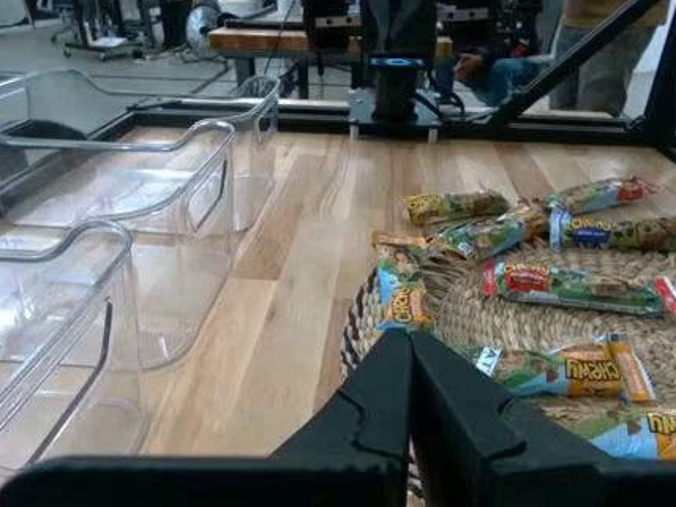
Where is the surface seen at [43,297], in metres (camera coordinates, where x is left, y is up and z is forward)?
(0.201, -0.030, 0.359)

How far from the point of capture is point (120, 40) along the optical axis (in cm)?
430.4

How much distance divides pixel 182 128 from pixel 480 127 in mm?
418

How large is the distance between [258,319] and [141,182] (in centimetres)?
30.6

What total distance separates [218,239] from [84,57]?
4569 mm

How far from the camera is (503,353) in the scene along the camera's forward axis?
283 millimetres

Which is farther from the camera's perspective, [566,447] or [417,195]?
[417,195]

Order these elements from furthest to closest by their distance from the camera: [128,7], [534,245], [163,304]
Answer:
1. [128,7]
2. [534,245]
3. [163,304]

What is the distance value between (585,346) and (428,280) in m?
0.117

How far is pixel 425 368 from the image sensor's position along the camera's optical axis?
8.3cm

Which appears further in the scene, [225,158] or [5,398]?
[225,158]

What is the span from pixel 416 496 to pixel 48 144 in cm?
50.2

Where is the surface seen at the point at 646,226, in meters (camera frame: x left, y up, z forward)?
(-0.269, 0.024, 0.428)

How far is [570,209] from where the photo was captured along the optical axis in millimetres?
486

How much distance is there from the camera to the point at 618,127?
2.340ft

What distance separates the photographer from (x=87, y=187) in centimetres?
56.5

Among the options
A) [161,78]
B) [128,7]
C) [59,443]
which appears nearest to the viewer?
[59,443]

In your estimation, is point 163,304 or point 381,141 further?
point 381,141

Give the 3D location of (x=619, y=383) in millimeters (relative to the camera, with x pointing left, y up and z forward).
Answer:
(-155, -71, 269)

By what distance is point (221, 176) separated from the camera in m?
0.358

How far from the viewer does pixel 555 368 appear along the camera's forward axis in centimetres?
27.3

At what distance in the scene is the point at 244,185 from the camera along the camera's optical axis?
1.506 feet

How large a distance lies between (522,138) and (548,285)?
42.5 cm
